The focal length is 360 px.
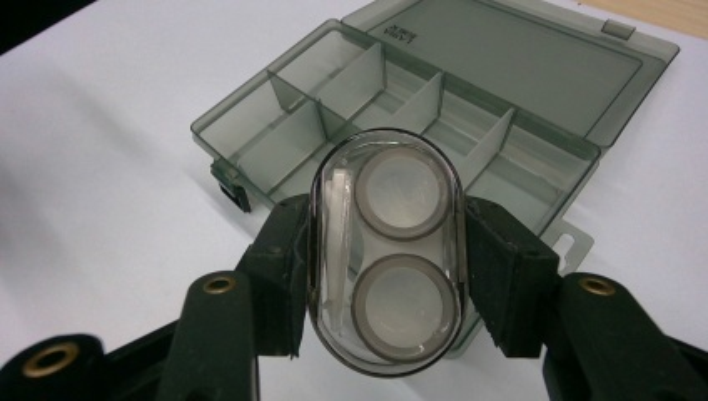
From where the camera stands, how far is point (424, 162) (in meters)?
0.082

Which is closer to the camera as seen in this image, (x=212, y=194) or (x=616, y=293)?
(x=616, y=293)

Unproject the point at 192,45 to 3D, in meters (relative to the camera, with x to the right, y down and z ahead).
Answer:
(-0.147, -0.141, 0.331)

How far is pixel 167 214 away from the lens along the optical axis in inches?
9.54

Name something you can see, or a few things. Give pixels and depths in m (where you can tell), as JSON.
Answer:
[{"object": "clear oval case", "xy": [384, 246]}, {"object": "box", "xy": [434, 107], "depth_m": 0.239}]

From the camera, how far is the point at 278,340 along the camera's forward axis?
7.0cm

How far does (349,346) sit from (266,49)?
0.297 meters

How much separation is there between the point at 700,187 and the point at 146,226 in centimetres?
34.0

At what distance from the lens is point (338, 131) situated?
0.230 m

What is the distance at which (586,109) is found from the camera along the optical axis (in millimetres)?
237

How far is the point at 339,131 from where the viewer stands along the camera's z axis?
22.8cm

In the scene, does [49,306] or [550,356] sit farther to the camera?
[49,306]

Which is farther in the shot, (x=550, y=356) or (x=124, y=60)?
(x=124, y=60)

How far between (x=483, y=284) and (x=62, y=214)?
0.290 meters

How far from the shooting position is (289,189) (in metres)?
0.240

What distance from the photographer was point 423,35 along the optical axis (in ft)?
0.957

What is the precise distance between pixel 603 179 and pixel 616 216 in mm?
25

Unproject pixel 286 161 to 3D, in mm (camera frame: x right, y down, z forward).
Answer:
(-43, -25, 236)
